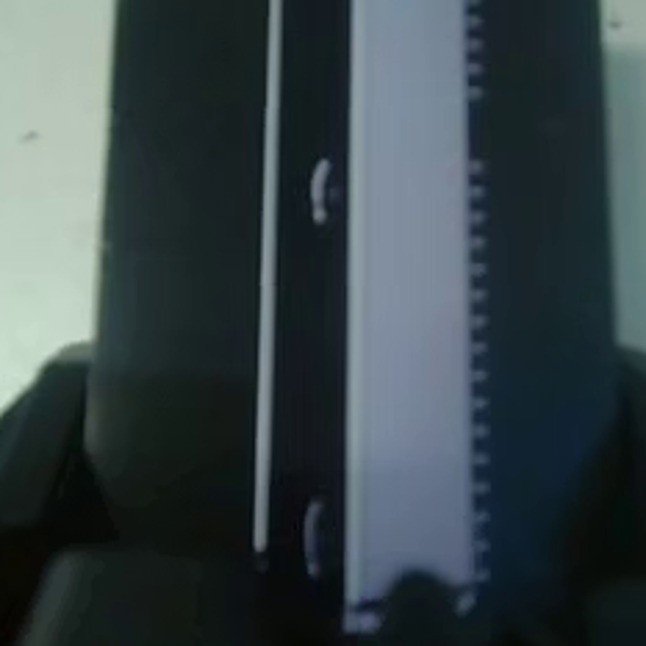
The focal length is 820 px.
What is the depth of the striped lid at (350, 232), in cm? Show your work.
Actual size ≈ 2.4 cm
Opposite edges: (263, 231), (490, 234)
Size in the image = √((490 − 263)² + (234 − 231)²) = 227 px
Depth = focal length × actual size / size in the image = 820 × 2.4 / 227 = 8.7 cm
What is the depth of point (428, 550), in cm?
8.2
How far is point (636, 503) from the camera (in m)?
0.085
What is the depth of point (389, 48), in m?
0.089
